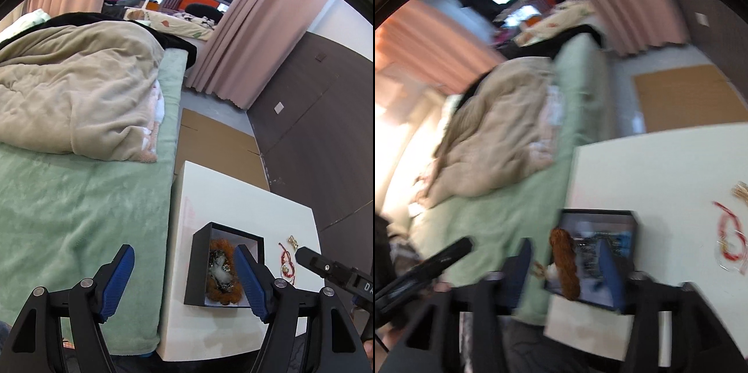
Okay, how far behind the green blanket @ [50, 201] does the white table @ [240, 201] sit, in centimeters? No need to be exact.
15 centimeters.
What's the distance to the beige duvet @ [65, 94] from the camera position, in centimeters? No need to be exact.
26 centimeters.
What's the depth to the black open box @ [198, 268], in centimeters? No need to be exact.
22 centimeters.
Does the spot at [260, 285] or the spot at [240, 101] sit farther from the camera?
The spot at [240, 101].
How far from the camera would you say the spot at [312, 162] is, in centimeters? No need to be exact.
85 centimeters.
Camera distance of the spot at [224, 290], in centimeters? No need to be exact.
23 centimeters.
What's the distance to the spot at [30, 200] from the camera position, in centimeters? No need to be exact.
20 centimeters.
What distance is the spot at [202, 79] from the camera at, in centimeters? No need to be exact.
138 centimeters.
